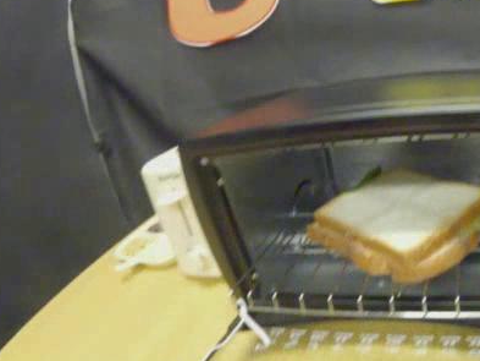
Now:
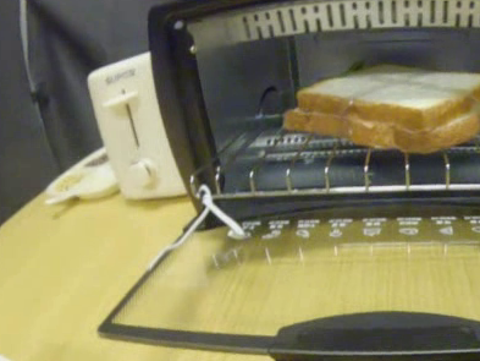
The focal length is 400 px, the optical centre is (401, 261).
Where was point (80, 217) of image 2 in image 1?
[146, 282]
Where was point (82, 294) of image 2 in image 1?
[152, 359]
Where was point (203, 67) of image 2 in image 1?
[232, 195]
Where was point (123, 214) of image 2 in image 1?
[184, 286]
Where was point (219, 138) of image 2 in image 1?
[254, 247]
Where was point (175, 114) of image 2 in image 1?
[212, 232]
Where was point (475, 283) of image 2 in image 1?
out of view
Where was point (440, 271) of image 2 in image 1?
out of view
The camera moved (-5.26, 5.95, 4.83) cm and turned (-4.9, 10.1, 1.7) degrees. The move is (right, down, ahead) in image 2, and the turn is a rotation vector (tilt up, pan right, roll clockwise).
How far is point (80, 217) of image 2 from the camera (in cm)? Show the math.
Match in image 1: (146, 282)
Lens distortion: too large to triangulate
Depth by eye: about 31.5 cm
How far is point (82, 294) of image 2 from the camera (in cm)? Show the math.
Match in image 1: (152, 359)
Lens distortion: too large to triangulate
Depth by eye: about 22.0 cm
